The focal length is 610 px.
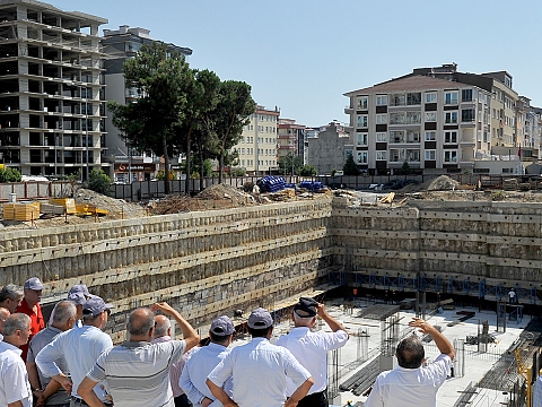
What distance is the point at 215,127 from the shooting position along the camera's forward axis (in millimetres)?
39783

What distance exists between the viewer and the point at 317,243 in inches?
1146

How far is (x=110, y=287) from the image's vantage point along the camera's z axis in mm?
18957

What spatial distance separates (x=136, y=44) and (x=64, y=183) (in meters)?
35.3

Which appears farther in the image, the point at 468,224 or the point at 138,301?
the point at 468,224

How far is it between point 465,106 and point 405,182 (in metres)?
7.15

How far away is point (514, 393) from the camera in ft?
49.5

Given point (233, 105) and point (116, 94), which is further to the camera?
point (116, 94)

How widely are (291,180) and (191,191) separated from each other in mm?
12796

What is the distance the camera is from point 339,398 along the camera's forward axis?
15.6 m

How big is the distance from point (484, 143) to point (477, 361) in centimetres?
3243

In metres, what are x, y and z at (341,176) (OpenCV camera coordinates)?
(5.65, -2.13, 49.05)

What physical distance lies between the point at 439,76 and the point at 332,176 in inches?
542

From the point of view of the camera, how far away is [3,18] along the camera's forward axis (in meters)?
49.3

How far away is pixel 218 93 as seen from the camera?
38320 mm

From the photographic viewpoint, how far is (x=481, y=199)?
3053cm

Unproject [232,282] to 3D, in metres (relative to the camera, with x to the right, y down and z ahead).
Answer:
(-1.52, 3.05, 23.71)

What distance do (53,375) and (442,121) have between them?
45.1 m

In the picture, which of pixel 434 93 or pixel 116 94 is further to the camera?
pixel 116 94

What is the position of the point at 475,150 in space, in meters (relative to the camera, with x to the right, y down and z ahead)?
(15.76, -4.04, 47.27)

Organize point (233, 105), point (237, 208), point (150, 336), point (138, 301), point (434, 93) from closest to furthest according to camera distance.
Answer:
point (150, 336) < point (138, 301) < point (237, 208) < point (233, 105) < point (434, 93)

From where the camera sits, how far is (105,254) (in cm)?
1869

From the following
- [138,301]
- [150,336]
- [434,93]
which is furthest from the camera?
[434,93]
